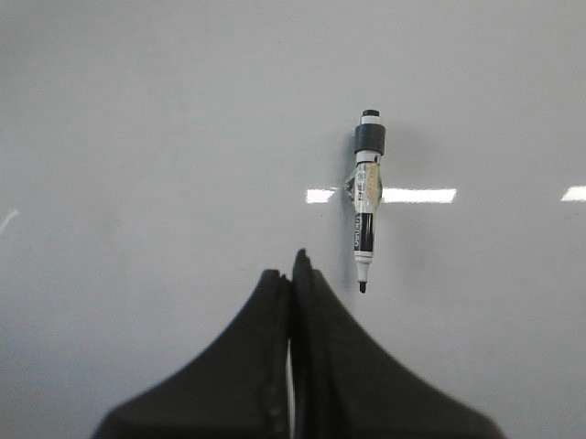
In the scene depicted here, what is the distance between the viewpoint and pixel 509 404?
349 millimetres

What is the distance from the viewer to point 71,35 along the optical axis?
360 millimetres

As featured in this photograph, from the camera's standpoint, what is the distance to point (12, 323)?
0.345 metres

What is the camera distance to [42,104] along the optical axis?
35.6 centimetres

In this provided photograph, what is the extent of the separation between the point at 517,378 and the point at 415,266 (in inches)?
4.54

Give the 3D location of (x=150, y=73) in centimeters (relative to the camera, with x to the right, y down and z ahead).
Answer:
(-11.4, -10.1, 36.1)

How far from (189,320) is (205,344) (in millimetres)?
22

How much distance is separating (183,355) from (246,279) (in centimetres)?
7.4

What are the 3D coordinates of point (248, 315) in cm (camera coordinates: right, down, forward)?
(-1.0, 2.5, 9.7)

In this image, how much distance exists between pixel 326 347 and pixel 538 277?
0.337 metres

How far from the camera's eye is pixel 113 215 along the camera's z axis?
13.86 inches

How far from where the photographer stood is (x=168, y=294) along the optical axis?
349 millimetres

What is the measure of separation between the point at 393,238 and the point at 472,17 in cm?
19.3

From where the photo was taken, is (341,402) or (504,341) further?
(504,341)

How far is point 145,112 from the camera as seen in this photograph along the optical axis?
359 millimetres

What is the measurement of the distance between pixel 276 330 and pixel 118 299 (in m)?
0.294

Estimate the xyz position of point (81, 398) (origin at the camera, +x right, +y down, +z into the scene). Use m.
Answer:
(-0.160, 0.151, 0.343)

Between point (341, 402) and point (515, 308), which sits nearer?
point (341, 402)

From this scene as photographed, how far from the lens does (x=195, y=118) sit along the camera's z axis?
0.360 meters

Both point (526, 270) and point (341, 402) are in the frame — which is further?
point (526, 270)

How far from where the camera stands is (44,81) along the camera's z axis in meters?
0.357
